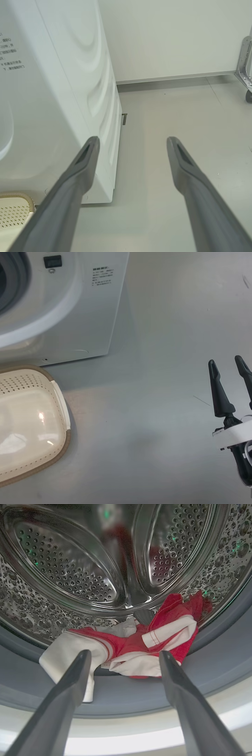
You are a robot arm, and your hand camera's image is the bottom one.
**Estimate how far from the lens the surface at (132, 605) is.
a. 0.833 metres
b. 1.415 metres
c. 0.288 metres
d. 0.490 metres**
d.

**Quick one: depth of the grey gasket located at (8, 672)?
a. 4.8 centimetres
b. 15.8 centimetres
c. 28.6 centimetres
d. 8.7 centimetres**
b.

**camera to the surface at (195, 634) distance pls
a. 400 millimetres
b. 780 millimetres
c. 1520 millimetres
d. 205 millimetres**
d.

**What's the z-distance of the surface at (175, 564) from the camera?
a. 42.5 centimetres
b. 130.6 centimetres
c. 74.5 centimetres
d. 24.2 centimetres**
a.

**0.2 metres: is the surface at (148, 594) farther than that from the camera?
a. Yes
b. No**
a.

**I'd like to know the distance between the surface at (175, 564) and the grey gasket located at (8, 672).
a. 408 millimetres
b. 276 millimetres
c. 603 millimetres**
a.

